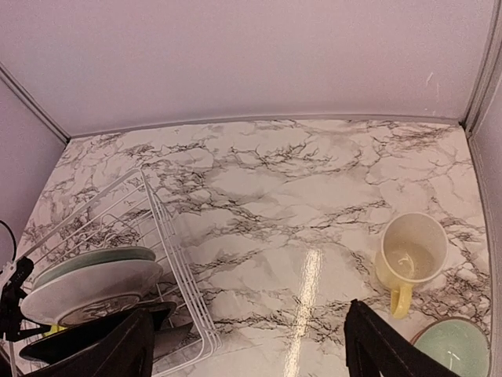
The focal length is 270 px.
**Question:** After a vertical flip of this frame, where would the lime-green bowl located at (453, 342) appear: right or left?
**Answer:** Right

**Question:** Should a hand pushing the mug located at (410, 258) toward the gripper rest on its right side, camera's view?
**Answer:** Yes

